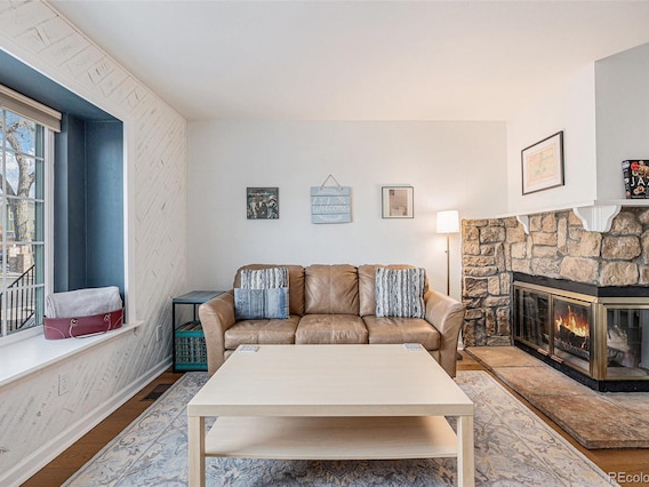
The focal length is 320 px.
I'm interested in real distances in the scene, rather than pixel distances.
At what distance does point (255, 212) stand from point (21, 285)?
1987 mm

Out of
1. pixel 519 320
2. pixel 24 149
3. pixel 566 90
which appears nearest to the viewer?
pixel 24 149

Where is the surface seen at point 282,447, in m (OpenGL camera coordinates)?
(-0.19, -0.93, -1.46)

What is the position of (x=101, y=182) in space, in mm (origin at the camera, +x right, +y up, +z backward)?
(-1738, 474, -2461)

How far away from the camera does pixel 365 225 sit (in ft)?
11.6

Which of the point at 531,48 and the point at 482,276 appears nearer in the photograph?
the point at 531,48

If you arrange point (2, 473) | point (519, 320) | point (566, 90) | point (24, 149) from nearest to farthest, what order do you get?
1. point (2, 473)
2. point (24, 149)
3. point (566, 90)
4. point (519, 320)

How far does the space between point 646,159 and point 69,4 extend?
3.92 m

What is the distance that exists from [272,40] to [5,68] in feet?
4.89

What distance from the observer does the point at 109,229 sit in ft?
8.05

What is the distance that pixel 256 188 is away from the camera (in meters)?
3.50

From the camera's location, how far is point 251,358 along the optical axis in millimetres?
2004

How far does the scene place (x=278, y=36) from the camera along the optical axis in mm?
2050

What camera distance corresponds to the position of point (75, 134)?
2387 millimetres

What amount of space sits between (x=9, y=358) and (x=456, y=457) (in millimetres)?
2359

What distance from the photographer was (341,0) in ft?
5.79

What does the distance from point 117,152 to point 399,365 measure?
8.36ft

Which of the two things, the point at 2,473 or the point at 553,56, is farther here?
the point at 553,56

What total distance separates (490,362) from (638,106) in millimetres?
2334

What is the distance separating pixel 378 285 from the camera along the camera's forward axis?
9.99 ft

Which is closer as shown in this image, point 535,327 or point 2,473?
point 2,473

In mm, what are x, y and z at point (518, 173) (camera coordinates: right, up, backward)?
(2032, 738, -3452)

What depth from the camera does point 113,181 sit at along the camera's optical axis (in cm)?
246
